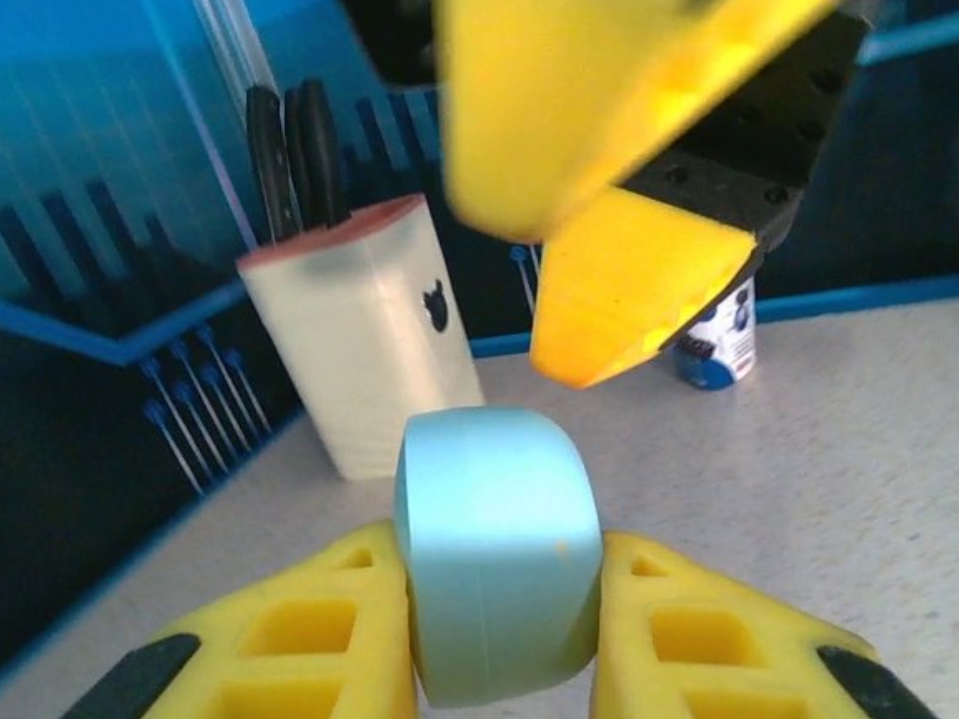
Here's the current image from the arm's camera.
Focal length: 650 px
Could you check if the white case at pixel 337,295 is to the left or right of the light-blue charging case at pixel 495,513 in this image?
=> left
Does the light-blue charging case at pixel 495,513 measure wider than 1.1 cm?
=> yes
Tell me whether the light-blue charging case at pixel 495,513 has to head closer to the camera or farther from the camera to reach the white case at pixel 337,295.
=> farther
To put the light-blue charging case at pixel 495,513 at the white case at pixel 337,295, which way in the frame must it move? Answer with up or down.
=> up
